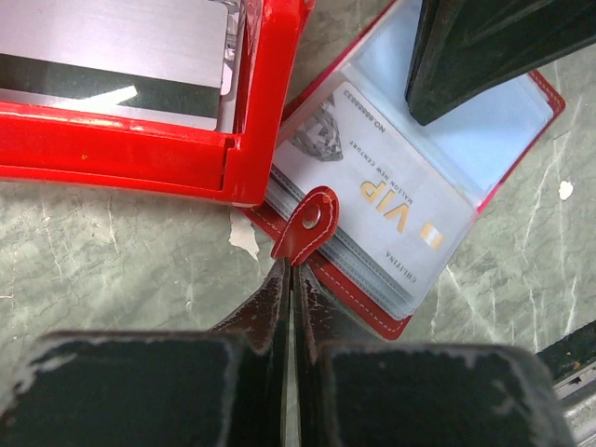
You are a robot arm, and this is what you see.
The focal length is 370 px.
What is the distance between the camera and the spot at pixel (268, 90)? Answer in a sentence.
The distance from the camera to the spot at pixel (268, 90) is 10.1 centimeters.
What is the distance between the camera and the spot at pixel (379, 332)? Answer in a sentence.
The distance from the camera to the spot at pixel (379, 332) is 15.8 centimeters.
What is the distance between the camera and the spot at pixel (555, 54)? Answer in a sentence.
The distance from the camera to the spot at pixel (555, 54) is 12.9 centimeters.
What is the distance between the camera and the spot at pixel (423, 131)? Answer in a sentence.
The distance from the camera to the spot at pixel (423, 131) is 17.3 centimeters.
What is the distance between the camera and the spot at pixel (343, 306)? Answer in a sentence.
The distance from the camera to the spot at pixel (343, 306) is 15.8 centimeters.
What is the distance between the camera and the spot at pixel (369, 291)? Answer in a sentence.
The distance from the camera to the spot at pixel (369, 291) is 15.5 centimeters.
